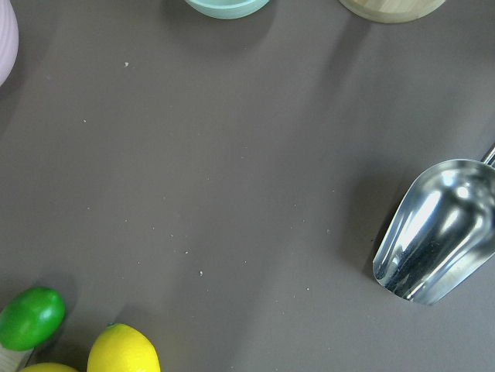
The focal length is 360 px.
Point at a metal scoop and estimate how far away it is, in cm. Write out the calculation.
Location: (438, 239)
Endpoints: (411, 301), (481, 160)
Size in the image = √((481 − 411)² + (301 − 160)²) = 157 px
Actual size ≈ 14.5 cm
Depth = focal length × actual size ÷ size in the image = 360 × 14.5 ÷ 157 = 33.2 cm
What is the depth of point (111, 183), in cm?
40.4
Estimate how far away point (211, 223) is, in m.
0.39
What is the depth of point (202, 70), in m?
0.41
